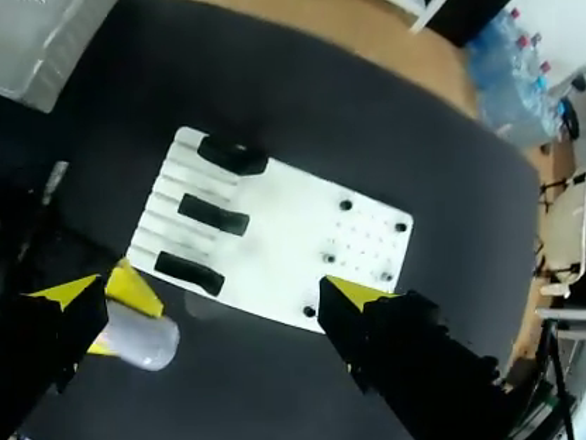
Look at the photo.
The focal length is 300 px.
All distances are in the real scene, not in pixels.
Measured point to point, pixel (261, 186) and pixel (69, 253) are 20 centimeters apart.
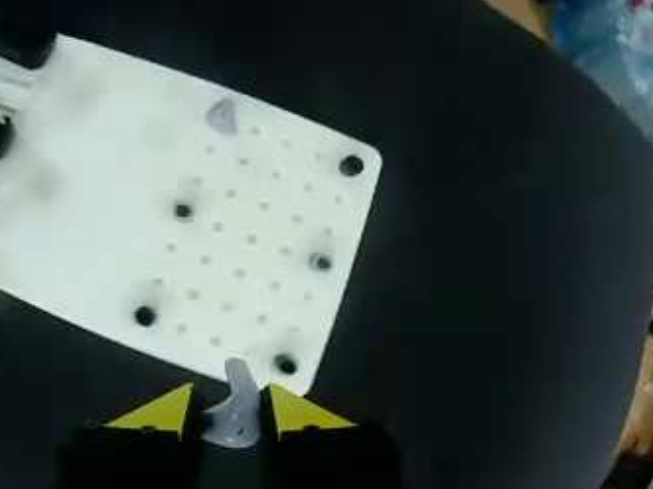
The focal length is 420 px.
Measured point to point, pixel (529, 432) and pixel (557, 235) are 16 centimeters apart.
